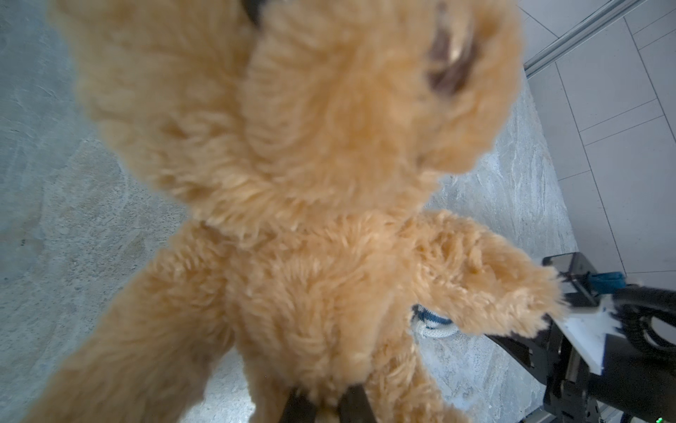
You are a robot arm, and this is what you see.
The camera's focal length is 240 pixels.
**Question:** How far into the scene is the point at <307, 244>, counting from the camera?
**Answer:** roughly 6.9 centimeters

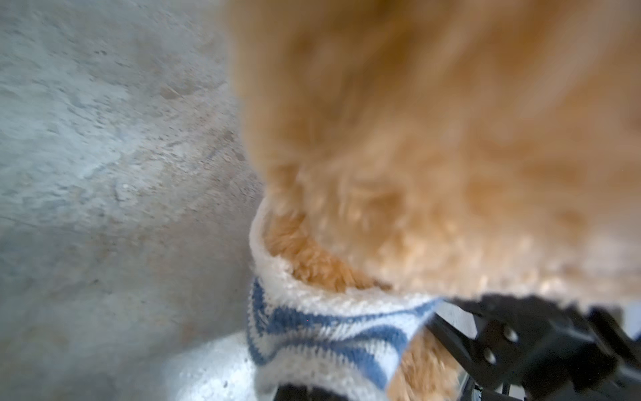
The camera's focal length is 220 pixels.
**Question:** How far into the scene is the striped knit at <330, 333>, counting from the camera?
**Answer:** roughly 6.7 centimeters

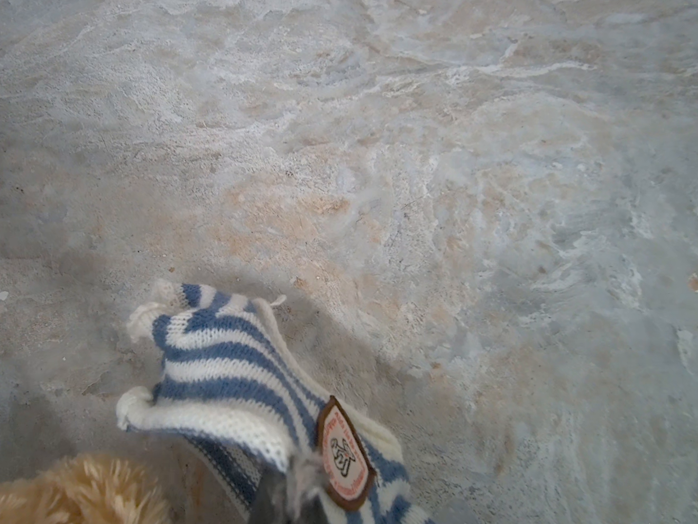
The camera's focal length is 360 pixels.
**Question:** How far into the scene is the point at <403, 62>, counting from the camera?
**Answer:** roughly 32.9 centimeters

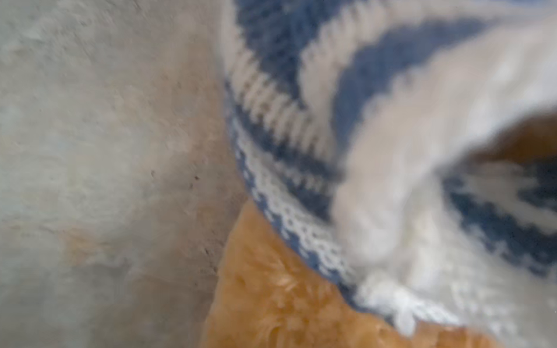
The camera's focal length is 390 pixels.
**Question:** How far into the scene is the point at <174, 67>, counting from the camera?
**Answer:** roughly 13.2 centimeters

